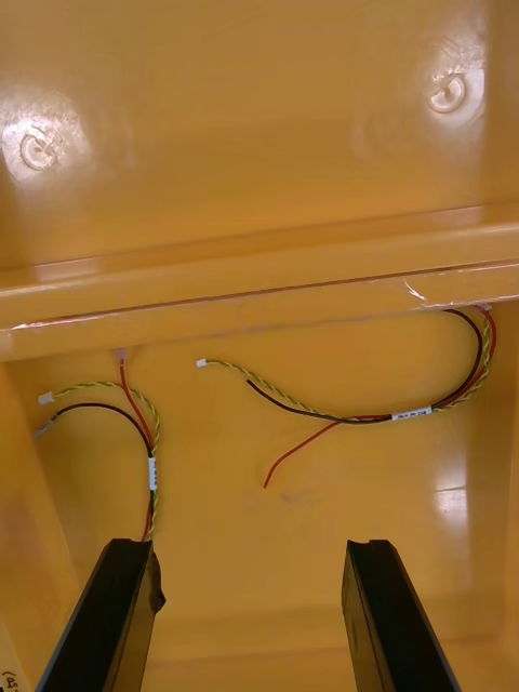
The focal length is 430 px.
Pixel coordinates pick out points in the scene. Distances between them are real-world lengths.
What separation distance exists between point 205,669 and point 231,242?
318mm

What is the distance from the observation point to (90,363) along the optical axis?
25.2 cm

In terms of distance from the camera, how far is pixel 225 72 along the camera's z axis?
20.7 cm

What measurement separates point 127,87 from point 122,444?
0.200 m

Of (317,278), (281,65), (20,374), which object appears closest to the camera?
(317,278)

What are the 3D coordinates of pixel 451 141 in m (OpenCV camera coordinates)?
(0.103, -0.105, 0.216)

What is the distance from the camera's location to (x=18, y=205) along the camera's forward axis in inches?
8.92

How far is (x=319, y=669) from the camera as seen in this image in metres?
0.316

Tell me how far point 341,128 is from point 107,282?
0.458ft

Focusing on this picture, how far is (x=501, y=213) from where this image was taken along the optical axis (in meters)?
0.205

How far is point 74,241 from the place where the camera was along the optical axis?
0.231 meters

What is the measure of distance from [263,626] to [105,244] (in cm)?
28.9

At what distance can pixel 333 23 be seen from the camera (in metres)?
0.200

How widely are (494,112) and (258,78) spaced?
11.9 cm

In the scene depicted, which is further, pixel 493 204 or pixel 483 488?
pixel 483 488

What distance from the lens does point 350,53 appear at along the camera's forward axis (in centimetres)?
20.4

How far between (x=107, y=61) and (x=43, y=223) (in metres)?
0.087

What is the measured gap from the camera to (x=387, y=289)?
17.3 cm

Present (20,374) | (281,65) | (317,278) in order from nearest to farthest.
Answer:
(317,278)
(281,65)
(20,374)

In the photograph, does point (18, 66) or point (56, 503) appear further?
point (56, 503)

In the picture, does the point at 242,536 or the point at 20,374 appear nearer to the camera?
the point at 20,374

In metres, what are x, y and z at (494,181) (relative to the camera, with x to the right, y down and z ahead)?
(0.128, -0.086, 0.221)

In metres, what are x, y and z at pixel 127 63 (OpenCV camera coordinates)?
(-0.060, -0.138, 0.206)
